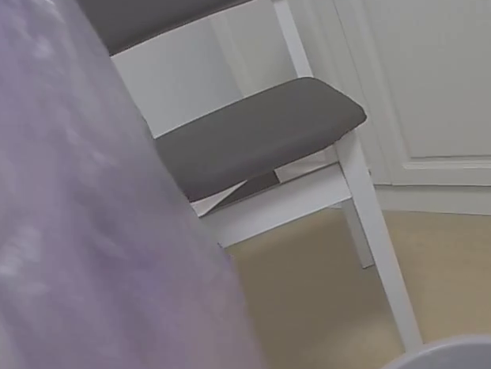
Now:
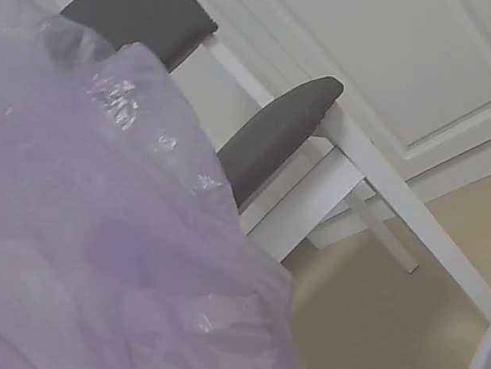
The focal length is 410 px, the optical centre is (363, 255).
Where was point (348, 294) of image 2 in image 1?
[303, 263]
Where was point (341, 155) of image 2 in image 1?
[339, 171]
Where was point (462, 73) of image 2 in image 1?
[484, 120]
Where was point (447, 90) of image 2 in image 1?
[465, 129]
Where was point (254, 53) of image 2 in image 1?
[312, 16]
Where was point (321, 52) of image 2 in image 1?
[372, 44]
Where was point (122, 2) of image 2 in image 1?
out of view
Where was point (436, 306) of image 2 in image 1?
[372, 309]
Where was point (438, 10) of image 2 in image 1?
[489, 59]
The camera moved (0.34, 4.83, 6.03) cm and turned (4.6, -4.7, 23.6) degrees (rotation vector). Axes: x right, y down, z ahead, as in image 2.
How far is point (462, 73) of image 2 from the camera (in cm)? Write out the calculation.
Match in image 1: (484, 120)
Lens distortion: too large to triangulate
Depth ≈ 73.2 cm
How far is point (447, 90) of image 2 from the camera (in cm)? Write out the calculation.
Match in image 1: (465, 129)
Lens distortion: too large to triangulate
Depth ≈ 76.8 cm
